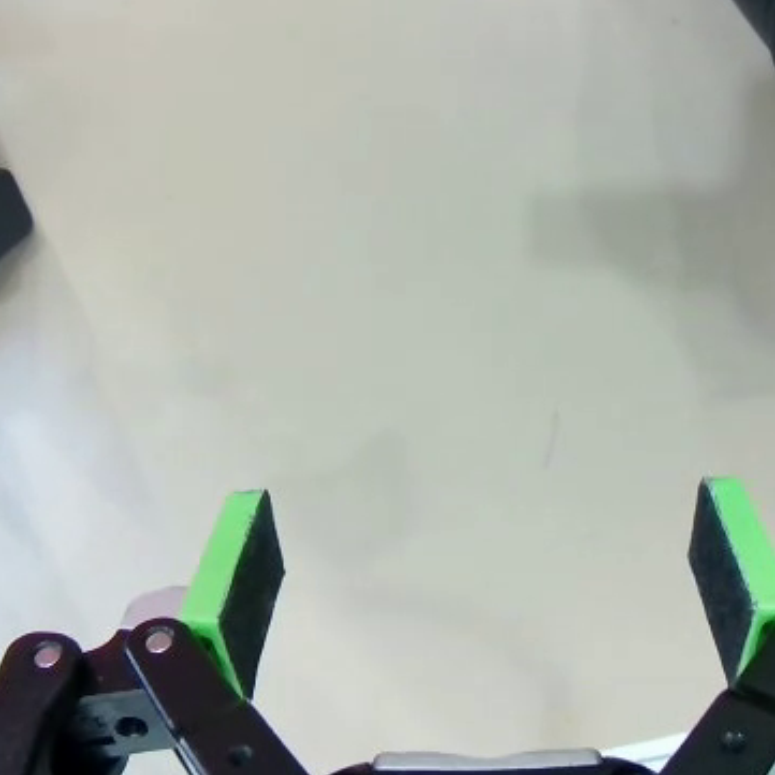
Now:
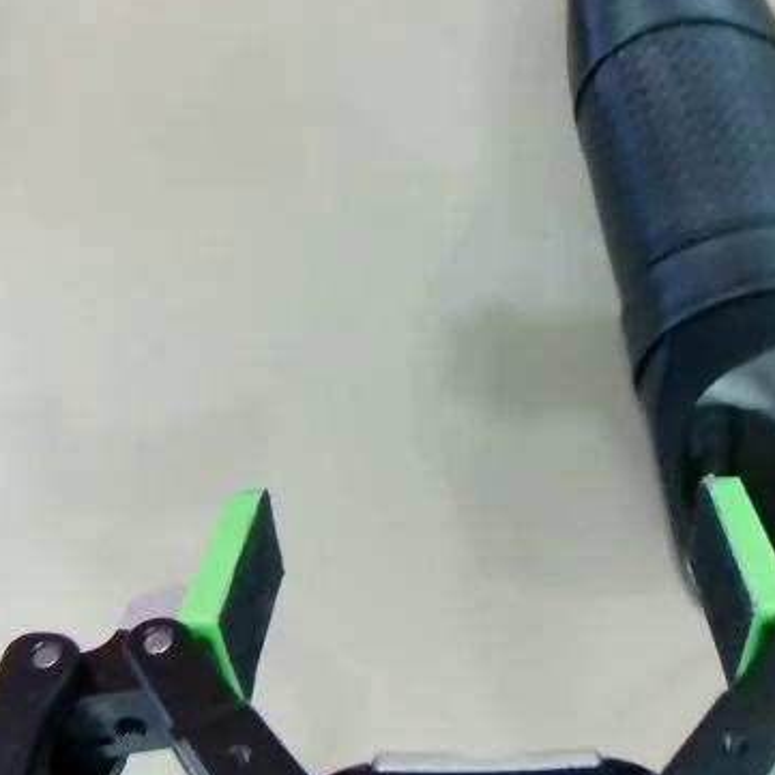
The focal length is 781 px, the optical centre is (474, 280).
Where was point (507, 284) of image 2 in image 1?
[648, 85]
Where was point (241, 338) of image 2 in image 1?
[401, 236]
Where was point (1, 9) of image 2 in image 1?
[62, 26]
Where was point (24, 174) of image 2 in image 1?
[140, 165]
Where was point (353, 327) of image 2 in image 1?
[508, 184]
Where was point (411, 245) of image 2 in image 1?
[537, 81]
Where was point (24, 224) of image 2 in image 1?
[156, 211]
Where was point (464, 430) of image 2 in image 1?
[655, 252]
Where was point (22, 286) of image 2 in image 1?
[174, 271]
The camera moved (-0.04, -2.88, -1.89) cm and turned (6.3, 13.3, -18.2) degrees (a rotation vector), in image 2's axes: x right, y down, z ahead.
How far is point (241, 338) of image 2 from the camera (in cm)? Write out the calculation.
Match in image 1: (401, 236)
Lens distortion: too large to triangulate
Estimated depth ≈ 32.5 cm
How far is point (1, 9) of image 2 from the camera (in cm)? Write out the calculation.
Match in image 1: (62, 26)
Lens distortion: too large to triangulate
Estimated depth ≈ 33.1 cm
